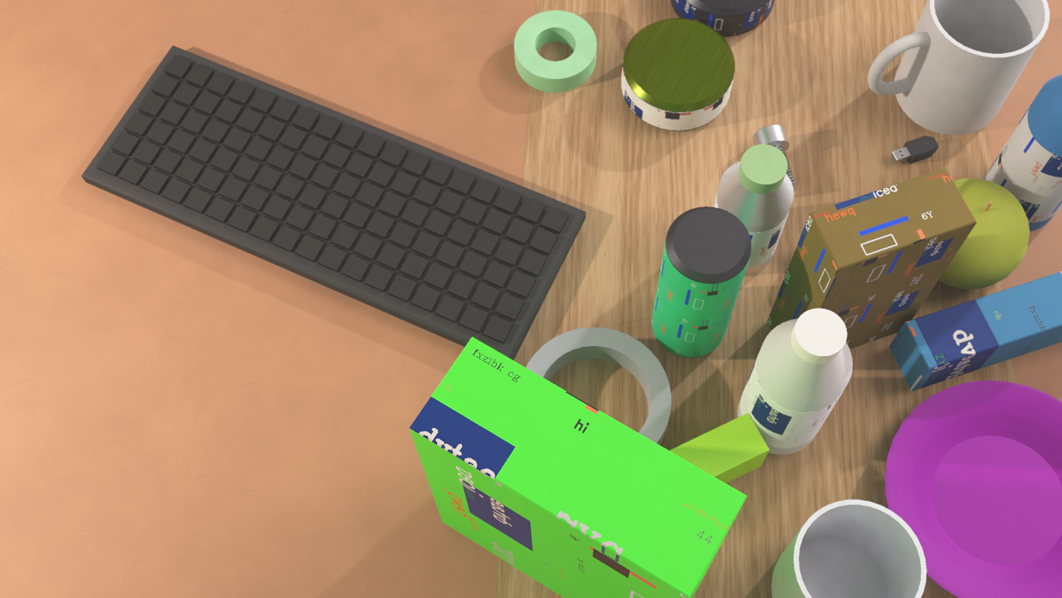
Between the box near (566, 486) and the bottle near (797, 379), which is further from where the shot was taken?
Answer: the bottle
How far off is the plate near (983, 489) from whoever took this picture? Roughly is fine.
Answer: approximately 83 cm
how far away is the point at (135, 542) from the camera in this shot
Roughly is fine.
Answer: approximately 83 cm
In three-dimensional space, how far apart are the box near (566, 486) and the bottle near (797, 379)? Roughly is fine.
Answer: approximately 19 cm
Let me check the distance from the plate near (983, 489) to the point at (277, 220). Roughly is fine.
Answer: approximately 53 cm
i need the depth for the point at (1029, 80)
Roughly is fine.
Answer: approximately 96 cm
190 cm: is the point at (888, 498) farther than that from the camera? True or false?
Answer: false
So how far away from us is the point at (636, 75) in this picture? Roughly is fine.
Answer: approximately 93 cm
